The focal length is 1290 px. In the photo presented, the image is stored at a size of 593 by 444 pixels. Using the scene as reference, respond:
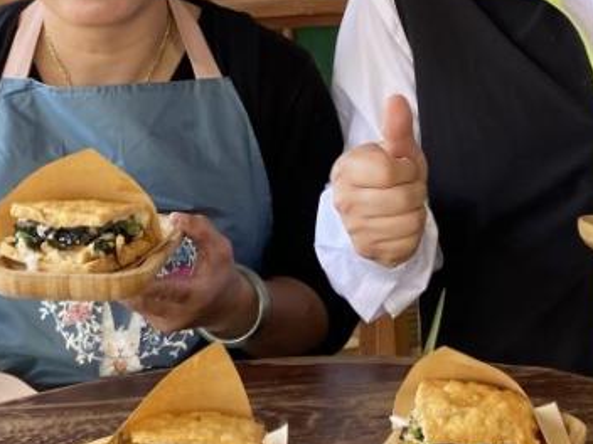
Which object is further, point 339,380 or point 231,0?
point 231,0

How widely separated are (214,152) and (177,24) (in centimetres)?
22

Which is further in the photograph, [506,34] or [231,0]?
[231,0]

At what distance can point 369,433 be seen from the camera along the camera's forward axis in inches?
61.7

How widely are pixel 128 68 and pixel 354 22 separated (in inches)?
14.3

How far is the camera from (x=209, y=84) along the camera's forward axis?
79.7 inches

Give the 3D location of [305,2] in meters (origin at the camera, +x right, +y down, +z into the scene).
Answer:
(0.02, -0.60, 3.46)

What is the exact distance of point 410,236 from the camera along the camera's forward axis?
5.35ft

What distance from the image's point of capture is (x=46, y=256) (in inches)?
66.2

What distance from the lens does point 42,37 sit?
2.04 m

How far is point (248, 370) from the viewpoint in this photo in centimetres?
180

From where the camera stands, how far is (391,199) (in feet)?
5.20

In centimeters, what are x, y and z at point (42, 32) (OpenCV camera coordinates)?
(-40, -30, 204)

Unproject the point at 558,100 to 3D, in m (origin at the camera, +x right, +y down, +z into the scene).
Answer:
(0.37, -0.17, 1.81)

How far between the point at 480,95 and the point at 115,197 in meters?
0.55

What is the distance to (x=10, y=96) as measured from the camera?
1.99 metres

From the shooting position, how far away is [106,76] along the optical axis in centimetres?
203

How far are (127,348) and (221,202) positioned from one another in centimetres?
26

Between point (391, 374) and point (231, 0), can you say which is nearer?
point (391, 374)

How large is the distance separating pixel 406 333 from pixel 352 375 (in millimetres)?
1968

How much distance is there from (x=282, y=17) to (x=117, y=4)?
164cm
